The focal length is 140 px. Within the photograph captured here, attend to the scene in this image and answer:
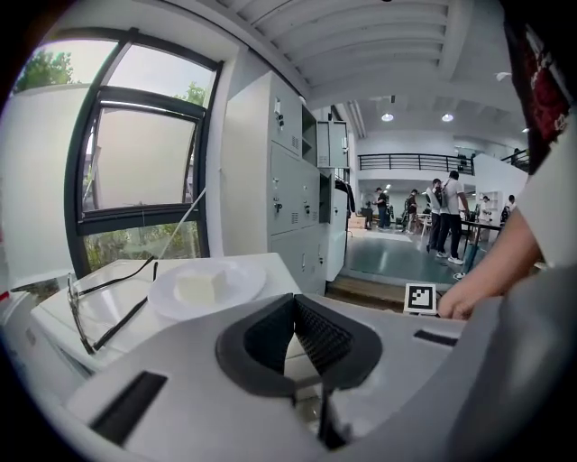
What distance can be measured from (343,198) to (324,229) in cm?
58.9

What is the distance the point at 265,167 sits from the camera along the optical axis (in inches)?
22.12

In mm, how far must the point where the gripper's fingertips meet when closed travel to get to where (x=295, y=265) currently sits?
751

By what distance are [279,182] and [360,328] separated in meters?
0.649

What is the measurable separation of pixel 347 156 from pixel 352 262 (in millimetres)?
1567

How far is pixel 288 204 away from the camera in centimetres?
71.9

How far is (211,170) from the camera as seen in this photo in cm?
84.2

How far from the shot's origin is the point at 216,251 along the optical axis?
0.921m

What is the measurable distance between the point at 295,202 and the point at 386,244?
3.015m

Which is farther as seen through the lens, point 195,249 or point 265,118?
point 195,249

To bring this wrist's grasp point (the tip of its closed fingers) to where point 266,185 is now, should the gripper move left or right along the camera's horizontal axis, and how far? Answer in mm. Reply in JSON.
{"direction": "left", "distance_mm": 113}

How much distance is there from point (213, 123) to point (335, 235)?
4.945 feet

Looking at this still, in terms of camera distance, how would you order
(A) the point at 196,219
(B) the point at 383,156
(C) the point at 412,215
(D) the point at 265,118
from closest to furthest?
(D) the point at 265,118 < (A) the point at 196,219 < (C) the point at 412,215 < (B) the point at 383,156

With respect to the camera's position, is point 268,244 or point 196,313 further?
point 268,244

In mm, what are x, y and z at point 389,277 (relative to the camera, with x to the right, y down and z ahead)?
(1263, 634, 1454)

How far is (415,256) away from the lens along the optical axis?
1964mm

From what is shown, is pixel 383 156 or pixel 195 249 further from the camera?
pixel 383 156

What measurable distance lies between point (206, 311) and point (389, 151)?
261.26 inches

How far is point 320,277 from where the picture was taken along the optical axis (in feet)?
4.109

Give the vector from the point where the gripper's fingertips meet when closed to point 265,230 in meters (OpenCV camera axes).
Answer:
(-0.121, -0.041, 0.493)

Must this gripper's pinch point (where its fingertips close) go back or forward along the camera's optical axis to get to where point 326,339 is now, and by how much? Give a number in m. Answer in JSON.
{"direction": "back", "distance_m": 0.047}

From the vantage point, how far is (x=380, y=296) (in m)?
1.212

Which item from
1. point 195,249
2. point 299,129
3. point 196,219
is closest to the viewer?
point 299,129

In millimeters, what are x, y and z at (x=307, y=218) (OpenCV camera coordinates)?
(117, -61, 919)

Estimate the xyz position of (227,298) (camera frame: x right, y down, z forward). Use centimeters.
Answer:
(-6.6, 7.4, 12.5)

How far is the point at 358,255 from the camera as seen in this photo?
86.52 inches

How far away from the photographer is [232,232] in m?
0.760
